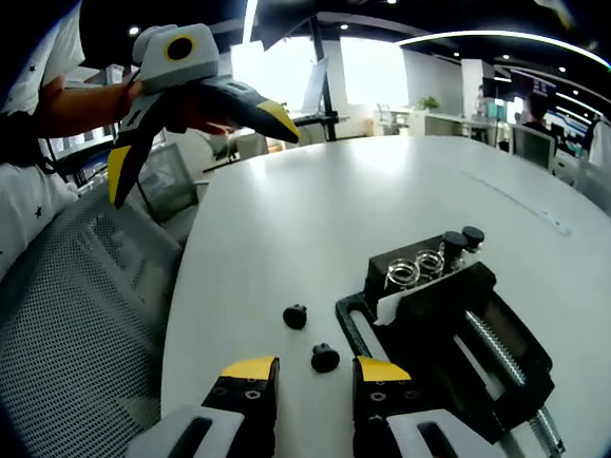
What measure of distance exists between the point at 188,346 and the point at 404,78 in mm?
5832

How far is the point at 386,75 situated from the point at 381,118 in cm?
135.5

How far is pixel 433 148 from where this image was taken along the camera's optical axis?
0.635m

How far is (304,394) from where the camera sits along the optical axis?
11.5 centimetres

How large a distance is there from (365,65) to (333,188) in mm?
5060

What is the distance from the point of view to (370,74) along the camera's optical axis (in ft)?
12.859

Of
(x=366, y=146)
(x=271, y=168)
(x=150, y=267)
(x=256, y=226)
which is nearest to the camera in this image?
(x=150, y=267)

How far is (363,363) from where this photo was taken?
88 mm

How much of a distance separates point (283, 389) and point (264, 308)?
77 millimetres

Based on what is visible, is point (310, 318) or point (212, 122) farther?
point (212, 122)

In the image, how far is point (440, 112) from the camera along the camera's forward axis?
3.410 m

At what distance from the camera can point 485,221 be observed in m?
0.249

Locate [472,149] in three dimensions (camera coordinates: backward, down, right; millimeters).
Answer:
(-653, -331, 635)

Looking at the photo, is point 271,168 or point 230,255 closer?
point 230,255

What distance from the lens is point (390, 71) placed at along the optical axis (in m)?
3.906

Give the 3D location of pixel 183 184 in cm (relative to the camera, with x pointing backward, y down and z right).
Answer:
(-134.2, -32.3, -82.5)

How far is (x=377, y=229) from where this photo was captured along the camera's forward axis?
26.3cm

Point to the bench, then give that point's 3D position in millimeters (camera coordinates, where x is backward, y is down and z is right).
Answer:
(279, 222), at (-310, -10, -36)
